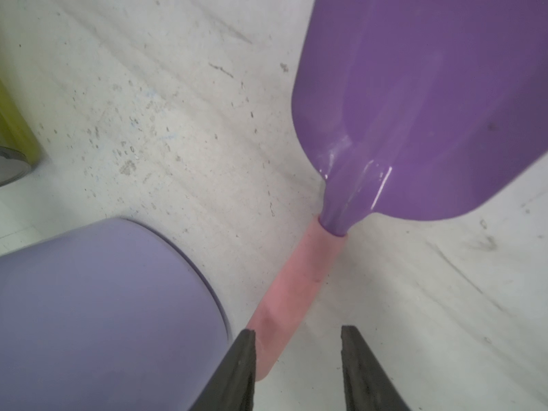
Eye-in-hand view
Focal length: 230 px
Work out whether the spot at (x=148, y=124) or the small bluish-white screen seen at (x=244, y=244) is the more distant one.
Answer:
Small bluish-white screen not visible.
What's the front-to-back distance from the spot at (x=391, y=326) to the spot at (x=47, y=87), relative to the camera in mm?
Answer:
50 millimetres.
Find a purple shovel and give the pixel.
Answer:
(x=448, y=107)
